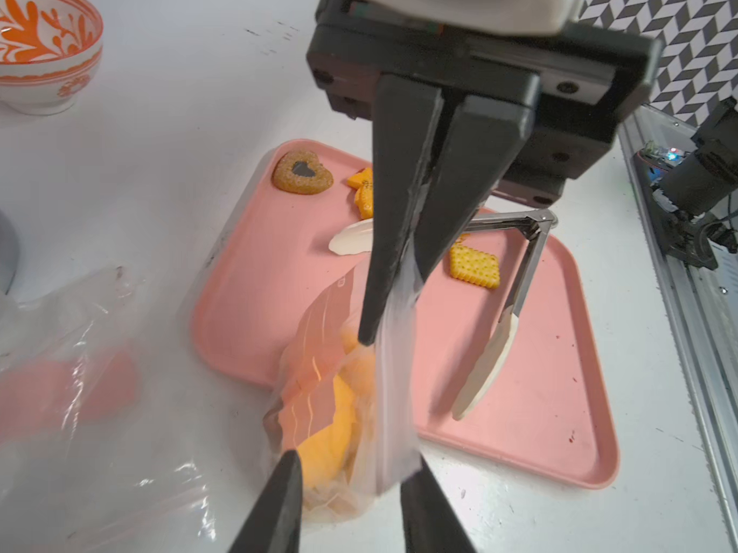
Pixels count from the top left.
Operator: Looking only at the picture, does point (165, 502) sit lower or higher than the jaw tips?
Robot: lower
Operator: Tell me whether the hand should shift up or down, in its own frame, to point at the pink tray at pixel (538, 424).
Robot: down
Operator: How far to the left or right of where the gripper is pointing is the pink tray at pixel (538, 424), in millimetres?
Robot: 146 millimetres to the right
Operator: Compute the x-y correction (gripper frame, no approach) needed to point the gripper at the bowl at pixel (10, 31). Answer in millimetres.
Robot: 265 millimetres to the left and 104 millimetres up
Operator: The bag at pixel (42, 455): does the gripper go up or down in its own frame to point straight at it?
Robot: down
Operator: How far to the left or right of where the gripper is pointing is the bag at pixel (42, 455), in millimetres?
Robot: 149 millimetres to the left
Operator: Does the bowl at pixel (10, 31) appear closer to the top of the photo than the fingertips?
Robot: yes
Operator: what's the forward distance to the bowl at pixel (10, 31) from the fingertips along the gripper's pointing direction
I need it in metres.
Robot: ~0.279 metres
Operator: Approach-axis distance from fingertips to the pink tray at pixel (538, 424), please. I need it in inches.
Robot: ~4.5 inches
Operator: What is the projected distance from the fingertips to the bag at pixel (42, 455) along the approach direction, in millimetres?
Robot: ~58 millimetres
